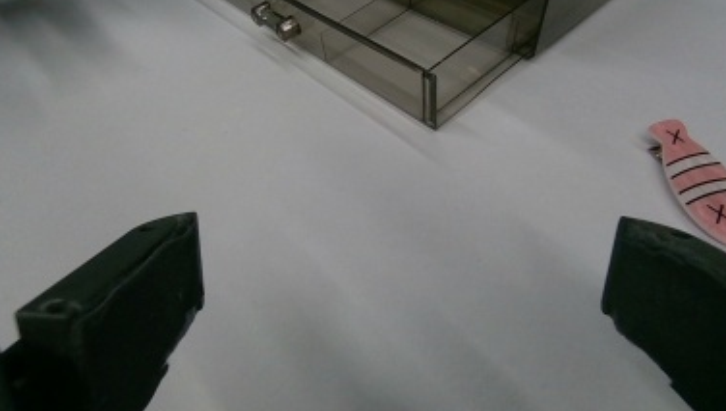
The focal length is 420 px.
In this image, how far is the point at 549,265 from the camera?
0.482ft

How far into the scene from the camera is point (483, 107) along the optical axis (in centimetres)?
19.8

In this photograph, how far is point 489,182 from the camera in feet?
0.561

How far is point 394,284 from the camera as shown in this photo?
149mm

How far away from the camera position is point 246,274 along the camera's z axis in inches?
6.19

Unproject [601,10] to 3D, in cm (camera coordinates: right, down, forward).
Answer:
(13.7, -11.2, 23.7)

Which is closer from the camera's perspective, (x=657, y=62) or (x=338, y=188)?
(x=338, y=188)

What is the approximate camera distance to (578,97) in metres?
0.197

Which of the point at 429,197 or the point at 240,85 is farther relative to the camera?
the point at 240,85

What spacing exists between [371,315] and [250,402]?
0.046 metres

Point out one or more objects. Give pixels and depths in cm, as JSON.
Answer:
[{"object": "small pink clip", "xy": [699, 180], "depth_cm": 15.8}]

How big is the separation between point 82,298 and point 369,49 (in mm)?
162

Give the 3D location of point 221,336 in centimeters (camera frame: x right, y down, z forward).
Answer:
(-4.9, 4.5, 14.4)

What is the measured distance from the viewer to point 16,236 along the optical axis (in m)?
0.181

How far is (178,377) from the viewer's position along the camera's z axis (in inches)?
5.40

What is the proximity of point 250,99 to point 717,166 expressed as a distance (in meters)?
0.207

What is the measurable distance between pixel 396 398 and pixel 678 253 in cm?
8.6
